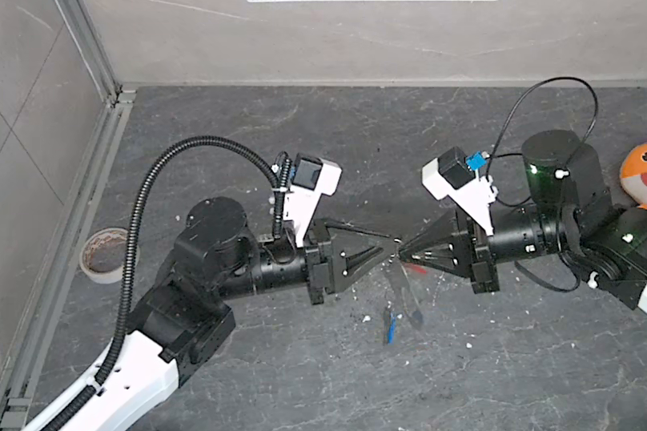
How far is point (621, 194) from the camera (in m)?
1.042
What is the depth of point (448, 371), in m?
0.864
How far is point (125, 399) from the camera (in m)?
0.490
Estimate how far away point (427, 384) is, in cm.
85.0
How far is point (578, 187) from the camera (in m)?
0.544
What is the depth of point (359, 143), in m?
1.141
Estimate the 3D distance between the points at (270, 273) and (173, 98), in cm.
71.8
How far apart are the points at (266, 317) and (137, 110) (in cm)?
53.3
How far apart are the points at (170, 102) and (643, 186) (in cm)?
91.9
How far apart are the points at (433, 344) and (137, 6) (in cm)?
81.2
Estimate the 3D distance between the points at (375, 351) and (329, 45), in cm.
59.7
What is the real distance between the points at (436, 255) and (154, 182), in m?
0.312
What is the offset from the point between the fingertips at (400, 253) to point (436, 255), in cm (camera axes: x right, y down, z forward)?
3.9, 0.2, -0.2
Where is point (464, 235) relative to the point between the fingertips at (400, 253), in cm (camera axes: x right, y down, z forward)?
6.3, -2.8, -4.7
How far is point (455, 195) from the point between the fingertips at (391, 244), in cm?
10.4
